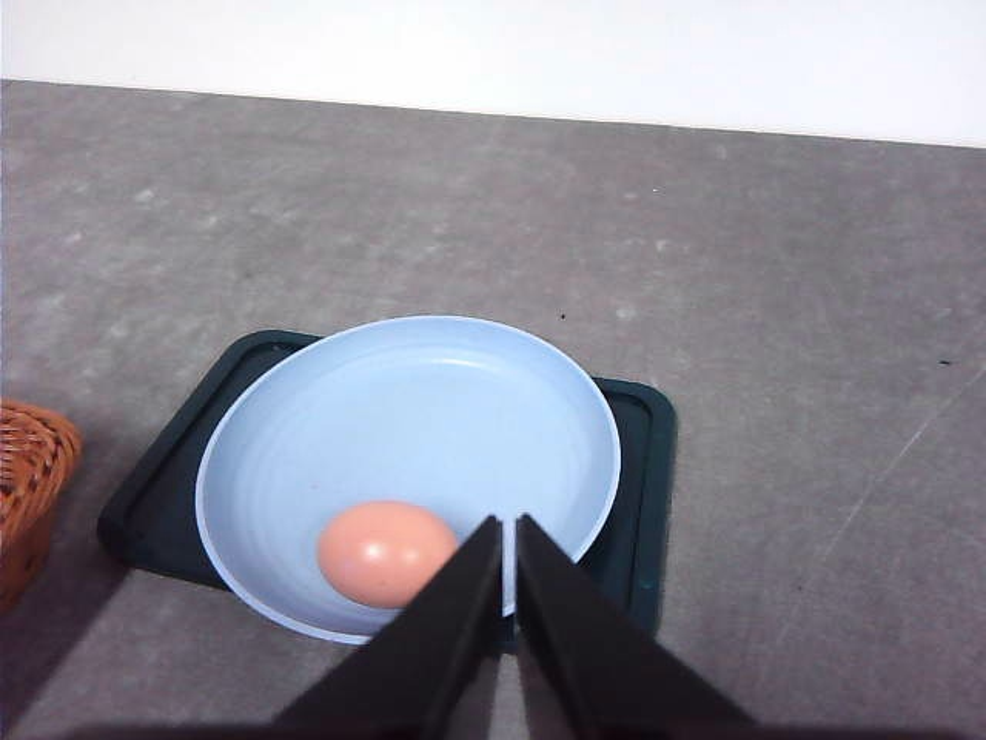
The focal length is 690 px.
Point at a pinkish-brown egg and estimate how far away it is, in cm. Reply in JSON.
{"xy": [381, 548], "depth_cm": 28.1}
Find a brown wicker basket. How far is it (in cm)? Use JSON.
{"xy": [39, 440], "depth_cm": 31.1}
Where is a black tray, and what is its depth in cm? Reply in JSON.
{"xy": [148, 531], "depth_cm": 33.9}
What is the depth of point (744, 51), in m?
0.599
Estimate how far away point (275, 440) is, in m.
0.362
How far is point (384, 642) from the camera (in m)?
0.080
